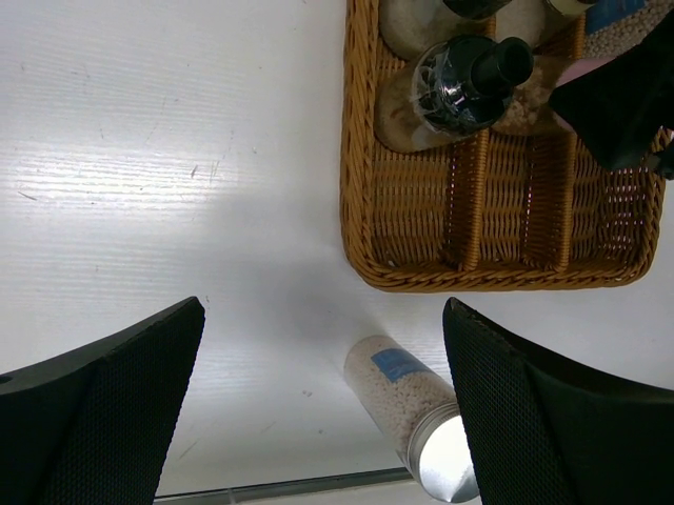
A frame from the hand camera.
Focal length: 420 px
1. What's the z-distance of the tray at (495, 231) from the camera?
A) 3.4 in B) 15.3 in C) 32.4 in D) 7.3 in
B
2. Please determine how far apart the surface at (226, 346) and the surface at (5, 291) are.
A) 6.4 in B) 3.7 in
A
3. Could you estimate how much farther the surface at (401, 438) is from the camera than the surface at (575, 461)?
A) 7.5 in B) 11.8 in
A
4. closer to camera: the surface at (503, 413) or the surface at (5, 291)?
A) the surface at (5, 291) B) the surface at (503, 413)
B
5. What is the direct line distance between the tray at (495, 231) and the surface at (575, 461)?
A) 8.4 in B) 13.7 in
B
